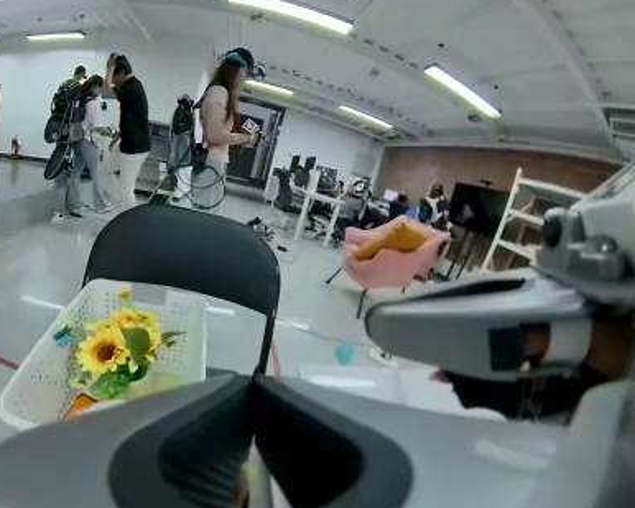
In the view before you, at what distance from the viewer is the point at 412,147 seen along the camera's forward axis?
5.976 m

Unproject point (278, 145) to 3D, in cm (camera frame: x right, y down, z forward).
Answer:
(-87.1, -271.8, 585.8)

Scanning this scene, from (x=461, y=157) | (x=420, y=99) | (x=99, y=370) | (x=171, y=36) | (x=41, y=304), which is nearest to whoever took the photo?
(x=99, y=370)

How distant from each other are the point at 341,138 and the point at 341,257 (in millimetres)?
3974

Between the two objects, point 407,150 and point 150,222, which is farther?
point 407,150

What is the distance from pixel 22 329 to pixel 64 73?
4.574m

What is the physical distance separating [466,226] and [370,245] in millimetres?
2768

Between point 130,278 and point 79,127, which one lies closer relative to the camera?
point 130,278

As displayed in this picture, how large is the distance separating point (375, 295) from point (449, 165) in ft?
12.285

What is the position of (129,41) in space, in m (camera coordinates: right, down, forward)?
(-2.701, -3.461, 2.415)

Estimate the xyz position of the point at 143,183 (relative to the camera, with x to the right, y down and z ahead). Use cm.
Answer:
(-265.7, -115.0, 316.0)

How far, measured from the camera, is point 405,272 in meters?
2.086

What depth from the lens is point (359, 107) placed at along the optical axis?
189.97 inches

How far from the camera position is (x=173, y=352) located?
486 millimetres

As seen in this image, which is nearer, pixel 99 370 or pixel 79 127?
pixel 99 370

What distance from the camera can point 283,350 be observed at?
1336 millimetres

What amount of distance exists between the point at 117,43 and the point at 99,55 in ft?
1.187

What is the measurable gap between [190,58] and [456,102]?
13.468 feet

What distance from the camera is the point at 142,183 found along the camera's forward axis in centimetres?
315.4

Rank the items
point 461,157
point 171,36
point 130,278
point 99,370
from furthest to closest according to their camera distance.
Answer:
point 461,157, point 171,36, point 130,278, point 99,370

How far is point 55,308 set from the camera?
0.809 m

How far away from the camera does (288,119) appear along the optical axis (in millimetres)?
5708

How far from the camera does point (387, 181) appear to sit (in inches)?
257.53
